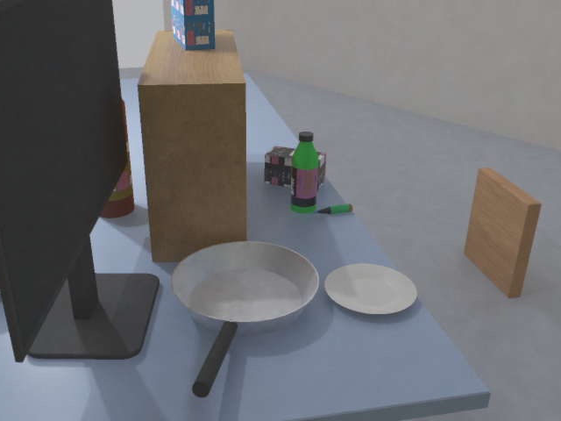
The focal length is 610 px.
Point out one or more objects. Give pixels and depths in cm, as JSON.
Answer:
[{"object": "bottle", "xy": [304, 175], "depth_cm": 126.3}, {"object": "plate", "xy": [370, 288], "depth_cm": 104.1}, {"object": "pan", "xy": [241, 294], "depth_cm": 101.7}, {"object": "monitor", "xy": [49, 170], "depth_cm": 71.9}]

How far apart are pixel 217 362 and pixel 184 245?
361 mm

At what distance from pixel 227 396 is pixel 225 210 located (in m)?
0.36

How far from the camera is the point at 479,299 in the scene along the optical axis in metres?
2.26

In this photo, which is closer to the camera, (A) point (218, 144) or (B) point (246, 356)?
(B) point (246, 356)

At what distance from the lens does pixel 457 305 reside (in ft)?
7.28

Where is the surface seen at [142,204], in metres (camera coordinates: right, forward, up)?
(-0.302, 1.325, 0.012)

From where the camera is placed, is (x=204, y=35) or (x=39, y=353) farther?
(x=204, y=35)

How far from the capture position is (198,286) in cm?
103.5

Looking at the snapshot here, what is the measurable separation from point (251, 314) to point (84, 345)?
0.26m

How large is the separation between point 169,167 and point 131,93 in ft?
3.92

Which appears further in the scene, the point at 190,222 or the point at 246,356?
the point at 190,222

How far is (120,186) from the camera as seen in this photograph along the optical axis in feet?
4.08

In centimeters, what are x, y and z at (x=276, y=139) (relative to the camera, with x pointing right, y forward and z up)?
(-1.1, 172.1, 20.1)

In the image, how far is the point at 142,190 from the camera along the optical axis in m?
1.39

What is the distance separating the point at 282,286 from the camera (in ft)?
3.42

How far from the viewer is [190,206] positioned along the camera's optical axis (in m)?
1.07

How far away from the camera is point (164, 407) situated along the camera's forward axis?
2.582ft
